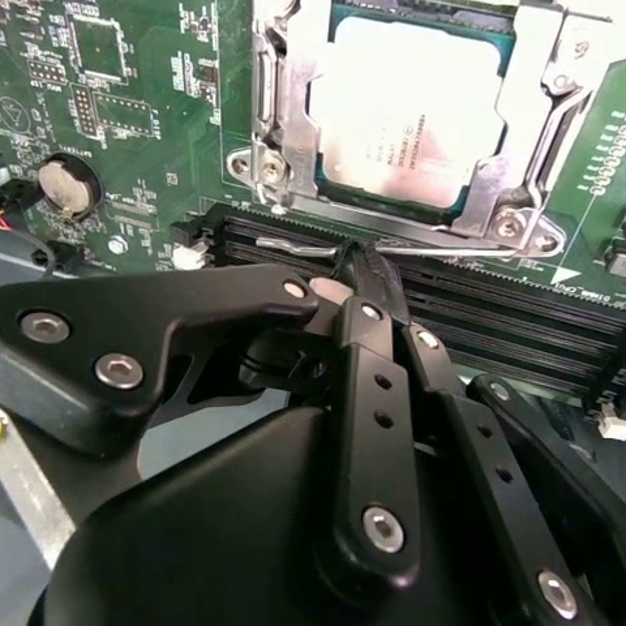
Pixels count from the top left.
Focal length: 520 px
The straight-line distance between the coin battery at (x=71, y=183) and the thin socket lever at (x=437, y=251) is 0.129 meters.
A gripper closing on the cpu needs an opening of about 0.049 meters.
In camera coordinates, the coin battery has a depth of 0.181 meters.
